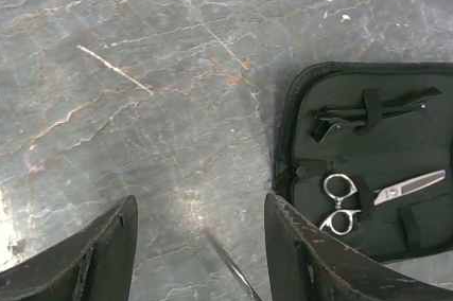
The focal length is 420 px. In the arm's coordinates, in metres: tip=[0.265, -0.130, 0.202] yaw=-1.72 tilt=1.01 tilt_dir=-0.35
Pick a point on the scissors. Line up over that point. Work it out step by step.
Scissors: pixel (417, 183)
Spot straight below the gripper: (128, 201)
Error right in the image ≈ 0.285 m
Error up in the image ≈ 0.017 m
Image right, in the arm's axes = (cos(yaw), sin(yaw)) = (cos(-1.72), sin(-1.72)) = (-0.149, -0.989)
Image up, in the arm's axes = (-sin(yaw), cos(yaw)) = (0.989, -0.149)
Move = error right · image right + error up · image up = 0.285 · (-0.149, -0.989) + 0.017 · (0.989, -0.149) = (-0.026, -0.284) m
Goal = tip + move = (0.265, -0.130) + (-0.026, -0.284) = (0.239, -0.414) m
Length of the move = √((-0.026)² + (-0.284)²) = 0.285 m
Lined up to begin with (within 0.02 m)? 0.285 ≥ 0.02, so no
